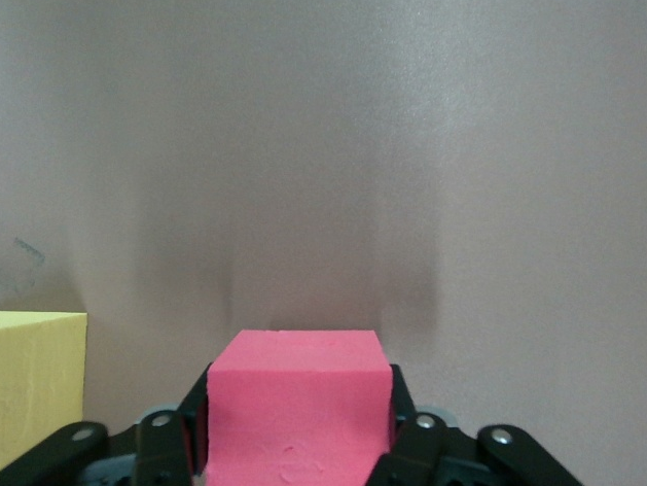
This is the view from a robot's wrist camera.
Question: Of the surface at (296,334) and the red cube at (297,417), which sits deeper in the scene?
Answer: That would be the surface at (296,334).

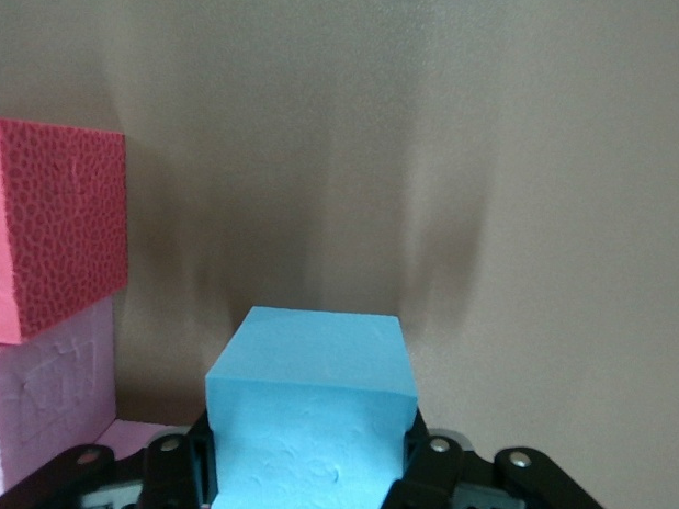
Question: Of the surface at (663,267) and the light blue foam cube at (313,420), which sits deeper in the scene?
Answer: That would be the surface at (663,267).

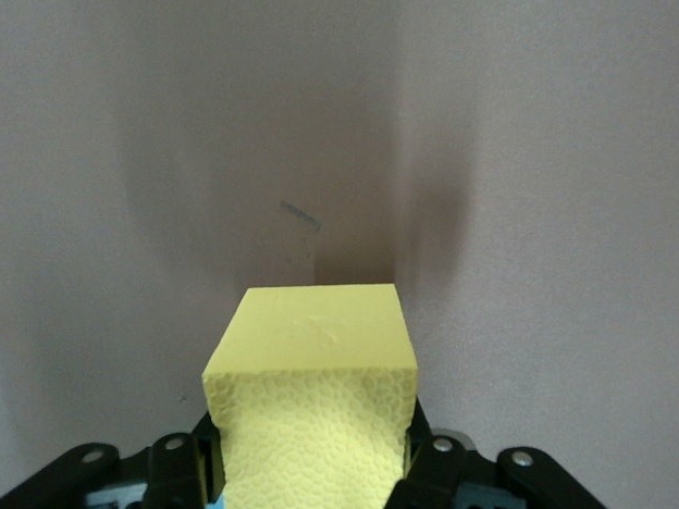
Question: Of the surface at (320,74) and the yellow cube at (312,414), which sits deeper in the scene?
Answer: That would be the surface at (320,74).

